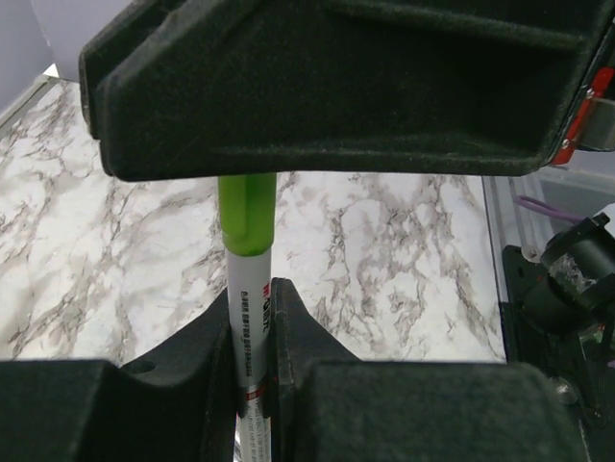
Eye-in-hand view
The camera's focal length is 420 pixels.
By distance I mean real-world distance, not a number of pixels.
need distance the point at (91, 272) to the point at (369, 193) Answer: Roughly 37.6 cm
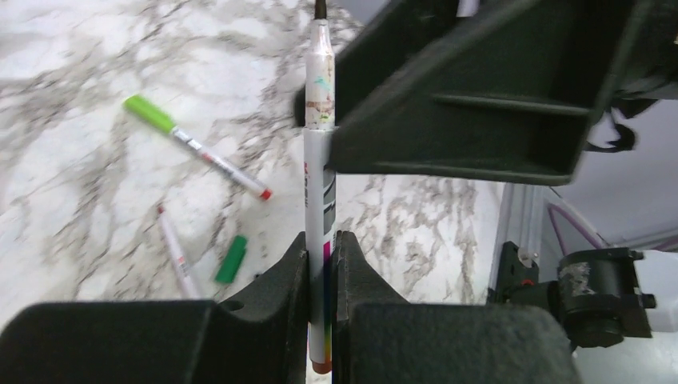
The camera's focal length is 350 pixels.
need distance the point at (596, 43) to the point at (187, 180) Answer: Roughly 28.1 cm
